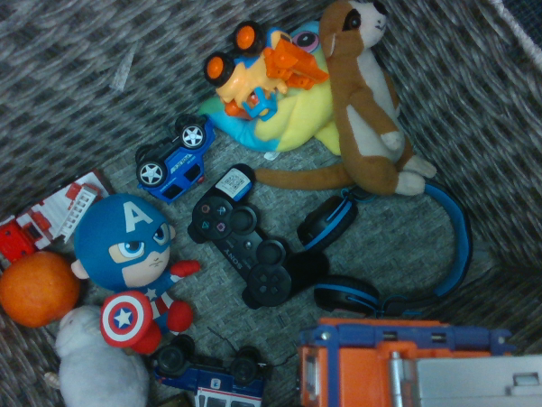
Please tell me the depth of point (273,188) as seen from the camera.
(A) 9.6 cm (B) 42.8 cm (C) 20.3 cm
(B) 42.8 cm
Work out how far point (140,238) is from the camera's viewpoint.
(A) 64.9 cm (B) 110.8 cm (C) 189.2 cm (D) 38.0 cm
(D) 38.0 cm
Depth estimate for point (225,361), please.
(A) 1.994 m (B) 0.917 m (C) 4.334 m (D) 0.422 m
(D) 0.422 m
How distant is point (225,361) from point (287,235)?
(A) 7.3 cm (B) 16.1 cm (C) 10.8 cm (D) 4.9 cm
(C) 10.8 cm
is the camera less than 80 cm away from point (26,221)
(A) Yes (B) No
(A) Yes
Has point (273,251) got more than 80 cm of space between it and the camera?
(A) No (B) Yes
(A) No
